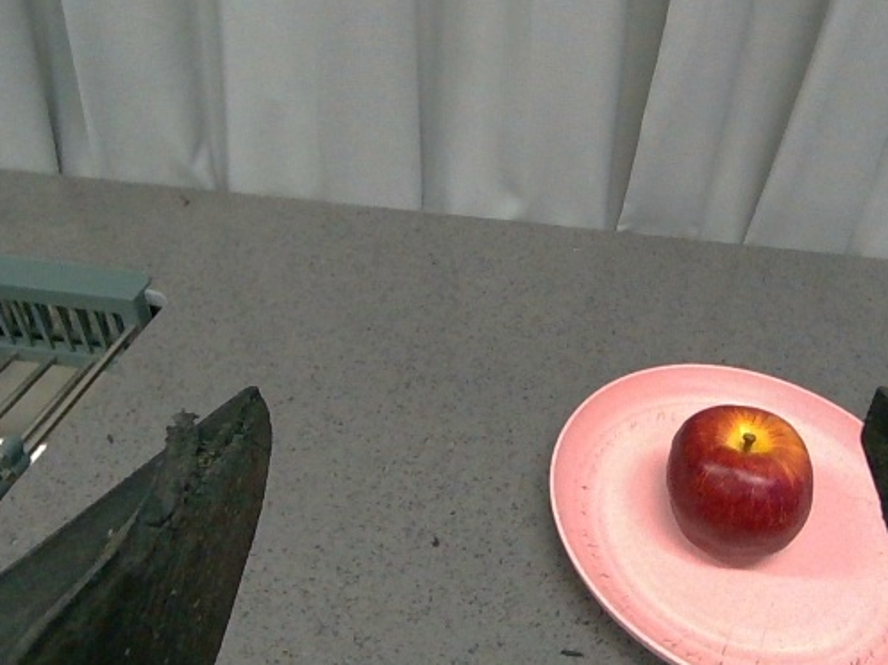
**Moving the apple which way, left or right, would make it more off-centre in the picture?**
Right

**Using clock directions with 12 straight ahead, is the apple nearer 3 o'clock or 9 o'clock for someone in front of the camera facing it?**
9 o'clock

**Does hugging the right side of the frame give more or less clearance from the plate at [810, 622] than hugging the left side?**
Less

